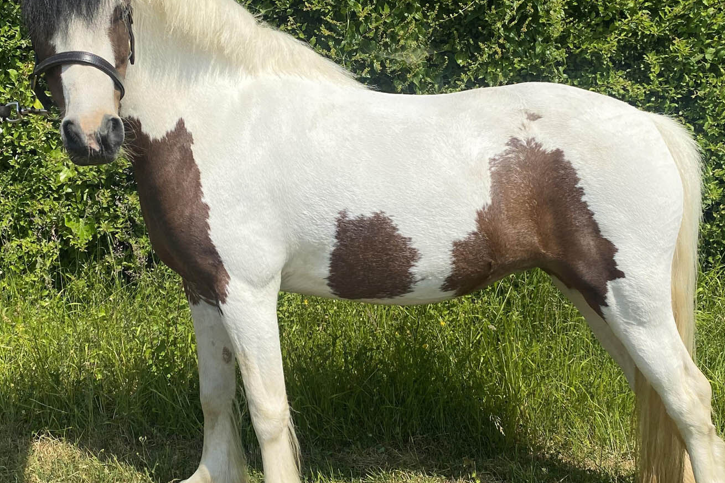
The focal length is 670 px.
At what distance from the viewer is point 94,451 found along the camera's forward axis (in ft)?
11.7

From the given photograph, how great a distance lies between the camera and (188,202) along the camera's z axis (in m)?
2.52

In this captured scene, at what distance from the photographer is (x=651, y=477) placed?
292 cm

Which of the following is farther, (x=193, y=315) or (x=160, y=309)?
(x=160, y=309)

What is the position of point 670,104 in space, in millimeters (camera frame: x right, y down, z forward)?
(1903, -848, 4035)

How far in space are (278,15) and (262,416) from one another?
2.64 metres

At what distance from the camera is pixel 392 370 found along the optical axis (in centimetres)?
372

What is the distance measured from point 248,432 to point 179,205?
1650 millimetres

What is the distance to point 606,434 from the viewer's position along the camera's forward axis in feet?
11.3

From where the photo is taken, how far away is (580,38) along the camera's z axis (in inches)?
159

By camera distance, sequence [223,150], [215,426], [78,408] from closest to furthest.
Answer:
[223,150] < [215,426] < [78,408]

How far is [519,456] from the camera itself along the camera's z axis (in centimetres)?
344

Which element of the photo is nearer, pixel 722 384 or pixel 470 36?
pixel 722 384

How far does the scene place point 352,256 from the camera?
2.55 m

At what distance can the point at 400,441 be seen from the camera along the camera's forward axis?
3.62 m

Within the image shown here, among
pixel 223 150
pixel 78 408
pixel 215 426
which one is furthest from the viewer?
pixel 78 408

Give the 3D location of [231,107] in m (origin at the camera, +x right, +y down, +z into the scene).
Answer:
(-0.50, -0.51, 2.58)

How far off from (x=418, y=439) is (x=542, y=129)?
1.91 m

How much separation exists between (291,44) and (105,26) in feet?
2.37

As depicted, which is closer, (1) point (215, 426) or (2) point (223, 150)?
(2) point (223, 150)

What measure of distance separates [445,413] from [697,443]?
139 cm

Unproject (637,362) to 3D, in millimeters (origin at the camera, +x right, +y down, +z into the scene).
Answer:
(1060, 467, 2544)

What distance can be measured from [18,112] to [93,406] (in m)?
1.72
